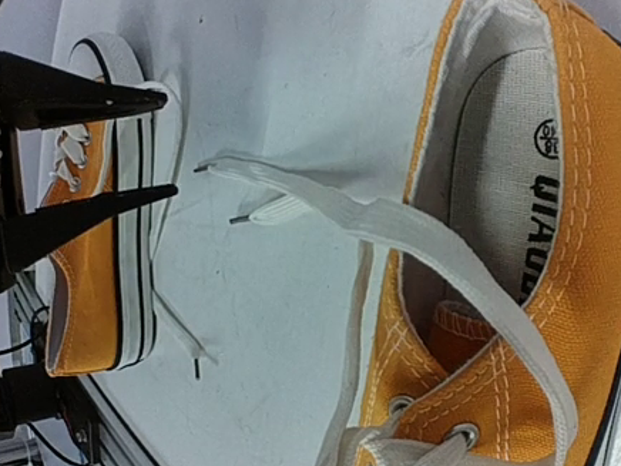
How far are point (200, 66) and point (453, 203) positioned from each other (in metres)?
0.196

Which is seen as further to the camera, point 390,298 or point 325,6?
point 325,6

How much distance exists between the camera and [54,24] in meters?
0.506

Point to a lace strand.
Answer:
[361, 372]

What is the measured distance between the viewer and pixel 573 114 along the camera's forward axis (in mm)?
80

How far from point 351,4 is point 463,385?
16.2 centimetres

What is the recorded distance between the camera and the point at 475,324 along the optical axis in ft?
0.395

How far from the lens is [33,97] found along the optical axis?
0.164 meters

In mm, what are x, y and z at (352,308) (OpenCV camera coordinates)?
(17, 30, 194)

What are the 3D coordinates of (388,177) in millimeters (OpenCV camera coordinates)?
(30, -22, 188)

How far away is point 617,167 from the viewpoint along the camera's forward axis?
0.282 feet

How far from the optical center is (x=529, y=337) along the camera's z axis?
0.308 ft

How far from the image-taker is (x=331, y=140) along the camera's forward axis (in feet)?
0.683

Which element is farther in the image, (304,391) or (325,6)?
(304,391)

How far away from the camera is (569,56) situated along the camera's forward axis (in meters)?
0.076

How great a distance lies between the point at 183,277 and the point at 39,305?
0.366 m

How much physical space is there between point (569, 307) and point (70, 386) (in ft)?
1.576
